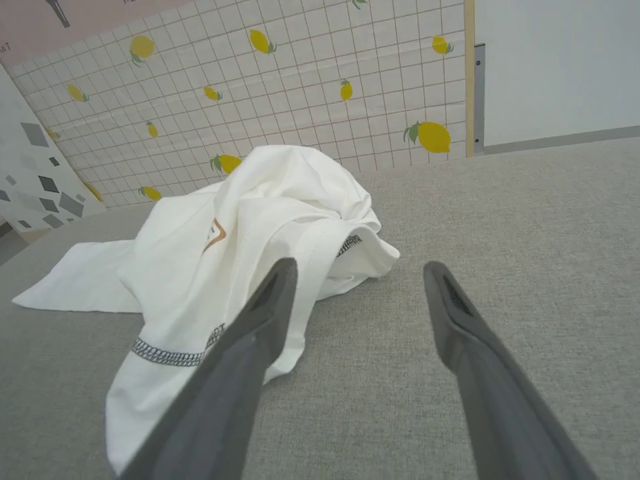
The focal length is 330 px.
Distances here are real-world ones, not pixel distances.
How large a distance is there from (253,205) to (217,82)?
2.648 ft

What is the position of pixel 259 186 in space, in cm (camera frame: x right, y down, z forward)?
(-4.4, -3.9, 24.4)

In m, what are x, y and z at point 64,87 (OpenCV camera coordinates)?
(-0.740, -0.444, 0.982)

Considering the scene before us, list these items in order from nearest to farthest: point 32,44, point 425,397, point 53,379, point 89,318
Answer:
1. point 425,397
2. point 53,379
3. point 89,318
4. point 32,44

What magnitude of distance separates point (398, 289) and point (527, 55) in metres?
0.943

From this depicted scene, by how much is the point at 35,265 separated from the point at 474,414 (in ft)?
1.773

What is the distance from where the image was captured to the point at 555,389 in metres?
0.145

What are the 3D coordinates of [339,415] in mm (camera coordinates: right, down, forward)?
(10, 90, 167)

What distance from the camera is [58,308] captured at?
32.1 centimetres

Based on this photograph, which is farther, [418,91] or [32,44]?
[32,44]

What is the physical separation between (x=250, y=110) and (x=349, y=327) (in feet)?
2.743

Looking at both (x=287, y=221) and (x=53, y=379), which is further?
(x=53, y=379)

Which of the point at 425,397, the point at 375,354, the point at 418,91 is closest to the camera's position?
the point at 425,397

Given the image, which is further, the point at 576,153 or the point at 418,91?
the point at 418,91

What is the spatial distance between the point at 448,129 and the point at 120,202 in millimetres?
1107

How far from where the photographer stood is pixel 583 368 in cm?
14.9

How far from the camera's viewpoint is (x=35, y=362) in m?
0.267

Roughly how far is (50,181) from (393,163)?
3.965ft

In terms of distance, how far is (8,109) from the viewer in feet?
3.475

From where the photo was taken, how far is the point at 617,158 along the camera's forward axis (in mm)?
297

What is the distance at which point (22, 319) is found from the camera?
327mm

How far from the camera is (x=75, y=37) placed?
0.886 metres

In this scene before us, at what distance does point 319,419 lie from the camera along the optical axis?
0.169 meters
